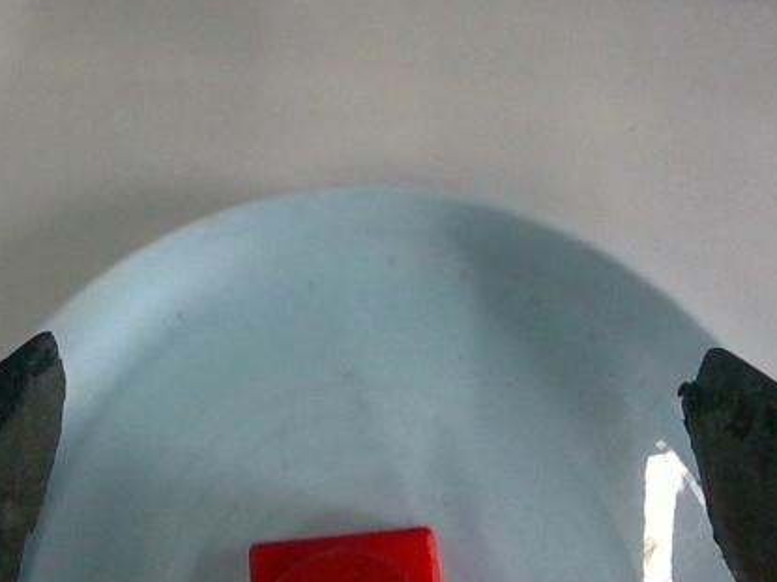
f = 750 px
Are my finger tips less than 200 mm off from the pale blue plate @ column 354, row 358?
Yes.
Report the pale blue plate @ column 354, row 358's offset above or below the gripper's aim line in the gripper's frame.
Down 50 mm.
